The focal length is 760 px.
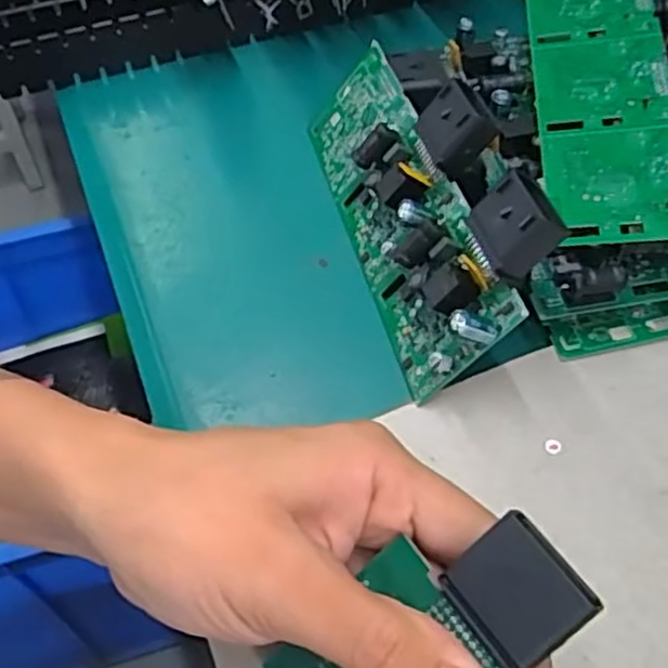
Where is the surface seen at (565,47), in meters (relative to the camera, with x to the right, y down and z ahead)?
(0.112, -0.138, 0.364)

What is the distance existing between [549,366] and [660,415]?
0.04 m

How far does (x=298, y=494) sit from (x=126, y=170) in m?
0.25

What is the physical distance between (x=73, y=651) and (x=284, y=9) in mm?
761

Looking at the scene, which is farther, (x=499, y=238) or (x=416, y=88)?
(x=416, y=88)

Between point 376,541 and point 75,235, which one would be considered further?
point 75,235

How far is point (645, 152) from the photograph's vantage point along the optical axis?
0.32 m

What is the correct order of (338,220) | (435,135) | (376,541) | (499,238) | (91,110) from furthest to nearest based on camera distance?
1. (91,110)
2. (338,220)
3. (435,135)
4. (499,238)
5. (376,541)

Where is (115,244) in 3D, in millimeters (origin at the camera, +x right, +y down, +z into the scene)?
(-109, -45, 376)

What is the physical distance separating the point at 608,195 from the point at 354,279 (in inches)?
4.50

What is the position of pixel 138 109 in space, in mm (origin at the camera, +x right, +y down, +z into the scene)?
(-114, -130, 434)

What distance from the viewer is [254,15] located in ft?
1.48

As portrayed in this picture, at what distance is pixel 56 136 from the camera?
1.57 metres

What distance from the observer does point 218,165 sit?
40.5 cm

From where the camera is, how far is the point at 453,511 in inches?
8.54

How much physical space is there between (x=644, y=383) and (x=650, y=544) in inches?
2.62

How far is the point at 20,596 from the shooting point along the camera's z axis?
2.475ft

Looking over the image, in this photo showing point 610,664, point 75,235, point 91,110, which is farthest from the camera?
point 75,235

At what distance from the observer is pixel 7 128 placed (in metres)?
1.38

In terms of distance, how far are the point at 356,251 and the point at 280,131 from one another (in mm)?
104

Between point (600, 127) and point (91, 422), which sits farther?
point (600, 127)

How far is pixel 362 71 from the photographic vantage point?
382mm

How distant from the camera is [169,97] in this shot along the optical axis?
442 millimetres
